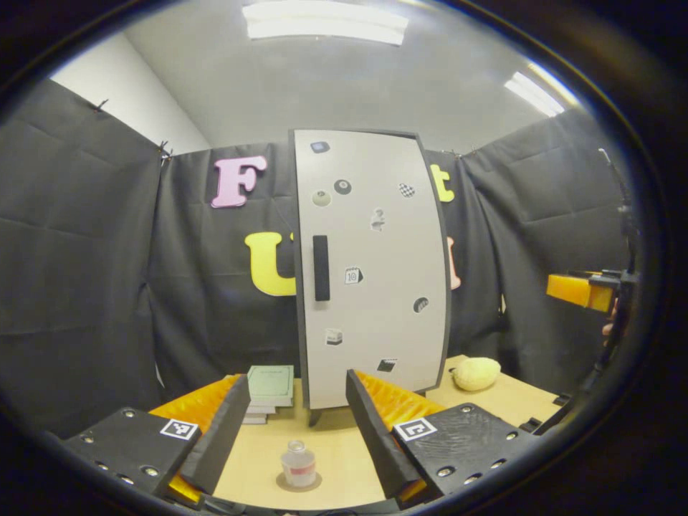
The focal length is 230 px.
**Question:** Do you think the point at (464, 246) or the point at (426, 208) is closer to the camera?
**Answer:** point at (426, 208)

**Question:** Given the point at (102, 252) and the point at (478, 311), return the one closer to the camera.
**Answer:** point at (102, 252)

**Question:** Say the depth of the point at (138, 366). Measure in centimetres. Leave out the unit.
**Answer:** 47.3

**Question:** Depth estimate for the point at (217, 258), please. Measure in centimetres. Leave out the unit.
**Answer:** 68.8

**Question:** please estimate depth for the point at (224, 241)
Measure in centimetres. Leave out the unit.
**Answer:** 69.9

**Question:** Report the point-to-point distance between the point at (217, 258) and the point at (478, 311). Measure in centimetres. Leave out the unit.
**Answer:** 91.9

